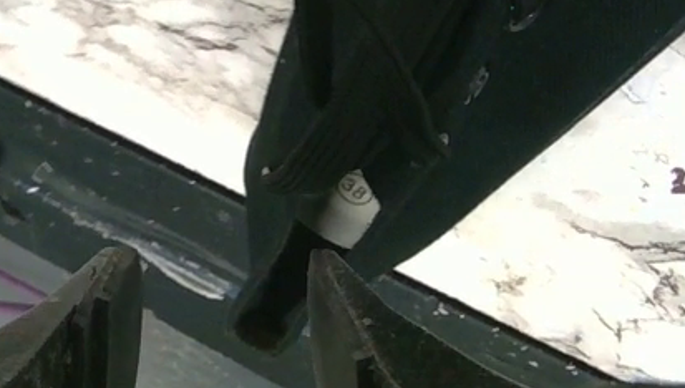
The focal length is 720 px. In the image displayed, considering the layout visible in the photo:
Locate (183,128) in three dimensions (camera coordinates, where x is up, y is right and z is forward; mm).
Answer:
(26, -63, 276)

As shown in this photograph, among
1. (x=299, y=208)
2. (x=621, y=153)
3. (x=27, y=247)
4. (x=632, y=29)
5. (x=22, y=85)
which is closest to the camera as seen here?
(x=632, y=29)

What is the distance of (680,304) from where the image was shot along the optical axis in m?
0.243

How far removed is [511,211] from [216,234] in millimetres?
134

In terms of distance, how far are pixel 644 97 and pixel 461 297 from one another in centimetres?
11.1

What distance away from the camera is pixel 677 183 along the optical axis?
0.694 feet

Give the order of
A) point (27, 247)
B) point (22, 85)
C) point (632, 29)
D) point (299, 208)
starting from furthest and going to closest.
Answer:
point (27, 247)
point (22, 85)
point (299, 208)
point (632, 29)

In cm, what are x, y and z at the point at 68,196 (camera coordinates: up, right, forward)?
(-0.1, -13.6, 34.2)

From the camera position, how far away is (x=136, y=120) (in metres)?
0.283

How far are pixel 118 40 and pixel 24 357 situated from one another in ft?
0.634

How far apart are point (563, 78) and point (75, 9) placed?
177 millimetres

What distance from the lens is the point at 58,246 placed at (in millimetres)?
376

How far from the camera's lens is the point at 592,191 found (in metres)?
0.225

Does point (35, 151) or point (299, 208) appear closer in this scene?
point (299, 208)

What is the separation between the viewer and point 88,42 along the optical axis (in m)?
0.262

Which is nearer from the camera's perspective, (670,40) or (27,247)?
(670,40)

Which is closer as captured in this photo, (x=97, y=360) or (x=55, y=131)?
(x=97, y=360)

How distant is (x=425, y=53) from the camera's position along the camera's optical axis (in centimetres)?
13.5

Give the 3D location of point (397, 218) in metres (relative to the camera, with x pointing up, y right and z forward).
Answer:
(-0.006, 0.013, 0.185)

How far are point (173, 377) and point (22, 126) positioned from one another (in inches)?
7.53

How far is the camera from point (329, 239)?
0.190m

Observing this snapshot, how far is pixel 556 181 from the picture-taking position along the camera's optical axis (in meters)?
0.227

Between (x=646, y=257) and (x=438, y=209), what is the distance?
8.3 cm
